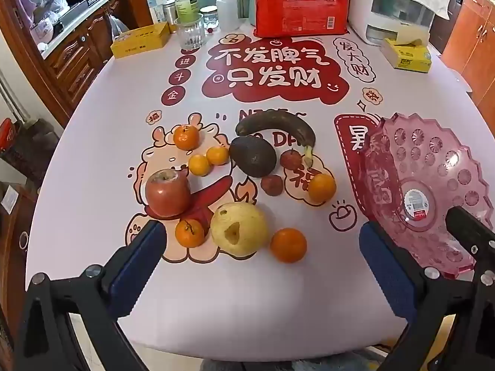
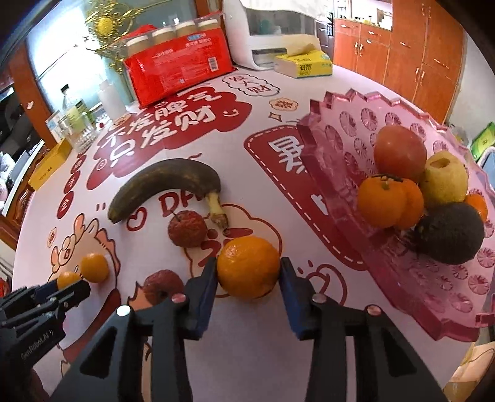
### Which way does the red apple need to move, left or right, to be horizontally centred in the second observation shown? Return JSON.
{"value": "left"}

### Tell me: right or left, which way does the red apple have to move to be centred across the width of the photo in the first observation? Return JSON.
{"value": "right"}

